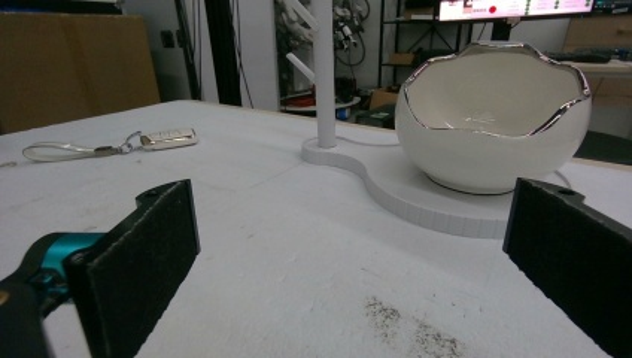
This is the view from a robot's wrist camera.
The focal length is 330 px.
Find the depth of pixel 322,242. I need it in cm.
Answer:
22.0
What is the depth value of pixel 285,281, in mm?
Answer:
187
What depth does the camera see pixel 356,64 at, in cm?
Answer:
343.4
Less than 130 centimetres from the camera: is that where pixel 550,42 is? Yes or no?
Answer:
No.
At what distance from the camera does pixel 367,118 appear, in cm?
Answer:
167.8
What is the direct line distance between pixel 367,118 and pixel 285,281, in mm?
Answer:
1563
